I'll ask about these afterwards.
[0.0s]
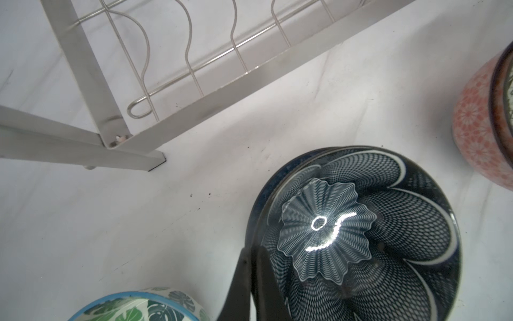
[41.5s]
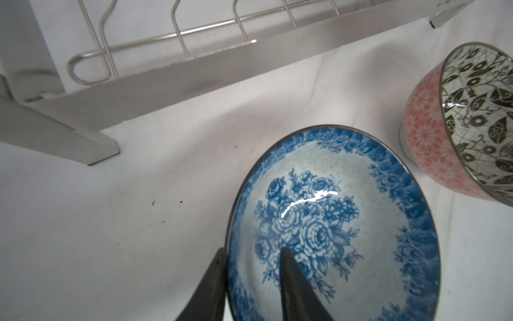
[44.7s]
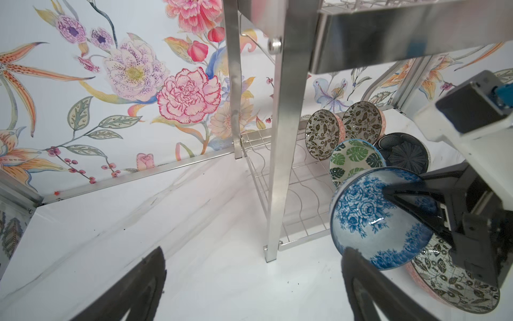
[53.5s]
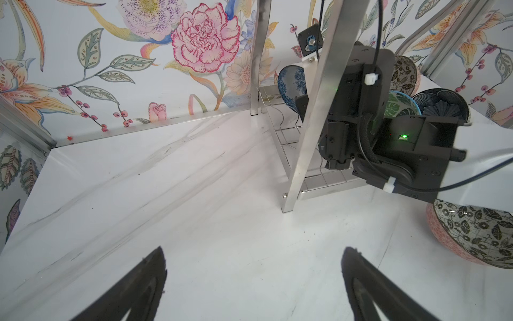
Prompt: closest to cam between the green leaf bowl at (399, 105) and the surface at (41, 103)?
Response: green leaf bowl at (399, 105)

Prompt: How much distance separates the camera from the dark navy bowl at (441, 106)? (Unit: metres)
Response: 0.373

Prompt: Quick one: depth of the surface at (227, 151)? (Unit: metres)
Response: 0.424

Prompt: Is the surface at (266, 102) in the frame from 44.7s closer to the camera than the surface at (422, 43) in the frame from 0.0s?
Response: nope

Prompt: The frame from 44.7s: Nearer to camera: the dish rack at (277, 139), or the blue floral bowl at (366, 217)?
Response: dish rack

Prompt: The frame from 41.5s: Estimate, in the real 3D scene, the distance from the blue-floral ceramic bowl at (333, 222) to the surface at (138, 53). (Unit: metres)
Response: 0.189

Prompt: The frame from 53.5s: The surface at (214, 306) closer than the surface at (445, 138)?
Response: nope

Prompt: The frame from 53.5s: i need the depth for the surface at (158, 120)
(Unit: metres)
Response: 0.515

